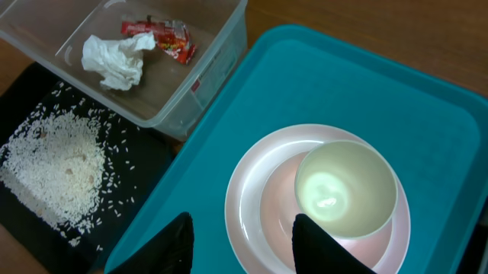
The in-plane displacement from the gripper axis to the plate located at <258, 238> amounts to 0.017 metres to the right and 0.144 metres down.
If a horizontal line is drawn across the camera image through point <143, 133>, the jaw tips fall below it.
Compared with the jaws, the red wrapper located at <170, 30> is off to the left.
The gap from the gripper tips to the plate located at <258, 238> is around 0.194 metres.
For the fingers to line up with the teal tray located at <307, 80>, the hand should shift 0.086 metres to the right.
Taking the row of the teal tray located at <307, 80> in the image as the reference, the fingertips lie below it.
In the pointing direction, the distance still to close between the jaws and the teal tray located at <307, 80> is 0.259 metres.
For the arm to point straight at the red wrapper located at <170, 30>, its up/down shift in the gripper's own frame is 0.063 metres up.
